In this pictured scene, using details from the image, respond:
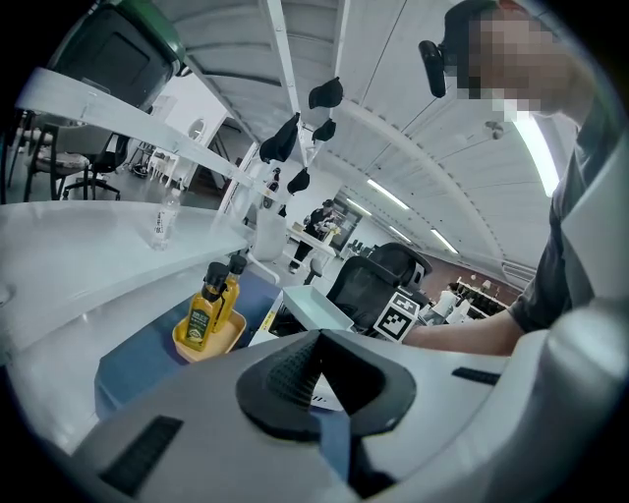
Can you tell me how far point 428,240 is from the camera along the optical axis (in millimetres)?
3998

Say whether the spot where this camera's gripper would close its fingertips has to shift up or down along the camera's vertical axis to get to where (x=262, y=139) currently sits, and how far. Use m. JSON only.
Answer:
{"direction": "up", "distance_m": 1.127}

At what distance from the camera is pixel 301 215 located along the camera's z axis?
4.473m

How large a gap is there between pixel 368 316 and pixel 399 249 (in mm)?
408

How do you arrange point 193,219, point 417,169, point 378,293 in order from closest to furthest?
1. point 378,293
2. point 193,219
3. point 417,169

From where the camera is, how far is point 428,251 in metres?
4.170

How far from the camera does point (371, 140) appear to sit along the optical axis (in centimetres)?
230.3

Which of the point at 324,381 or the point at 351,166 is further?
the point at 351,166

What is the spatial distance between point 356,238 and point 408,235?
165.7 centimetres

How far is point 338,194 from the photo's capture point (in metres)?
4.270

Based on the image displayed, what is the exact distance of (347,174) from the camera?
392.3cm

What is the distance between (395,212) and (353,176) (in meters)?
1.607

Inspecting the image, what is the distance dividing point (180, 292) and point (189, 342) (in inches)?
12.67

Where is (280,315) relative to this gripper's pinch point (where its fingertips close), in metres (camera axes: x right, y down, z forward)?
(-0.108, 0.119, 0.275)

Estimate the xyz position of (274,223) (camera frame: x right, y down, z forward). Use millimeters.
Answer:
(-356, -254, 1215)

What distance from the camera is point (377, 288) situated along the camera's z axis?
621 millimetres

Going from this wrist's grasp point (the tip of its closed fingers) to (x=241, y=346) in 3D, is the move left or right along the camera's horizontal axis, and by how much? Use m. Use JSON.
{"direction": "left", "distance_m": 0.186}

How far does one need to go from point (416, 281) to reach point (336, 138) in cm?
350.6

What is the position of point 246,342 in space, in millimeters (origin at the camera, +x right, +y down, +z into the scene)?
(-172, 218, 310)

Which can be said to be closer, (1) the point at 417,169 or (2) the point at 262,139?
(2) the point at 262,139

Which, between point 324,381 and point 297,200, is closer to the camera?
point 324,381

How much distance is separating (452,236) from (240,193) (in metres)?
5.150

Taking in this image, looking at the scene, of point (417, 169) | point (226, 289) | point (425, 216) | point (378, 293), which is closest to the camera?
point (226, 289)

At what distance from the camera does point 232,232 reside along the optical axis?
3.411ft

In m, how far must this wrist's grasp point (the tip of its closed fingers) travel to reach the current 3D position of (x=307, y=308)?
0.370

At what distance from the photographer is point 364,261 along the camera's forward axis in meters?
0.577

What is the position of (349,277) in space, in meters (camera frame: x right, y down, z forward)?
(0.143, 0.106, 0.635)
